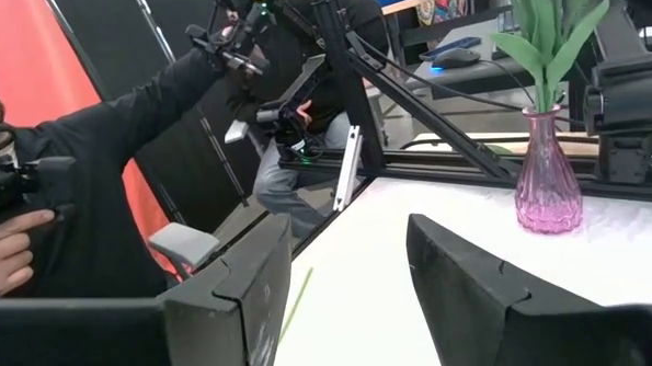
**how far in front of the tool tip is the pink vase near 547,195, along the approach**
Estimated 10.4 in.

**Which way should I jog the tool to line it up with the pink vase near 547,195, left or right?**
My answer: right.

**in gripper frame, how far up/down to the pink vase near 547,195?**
Move the gripper 4.3 in down.

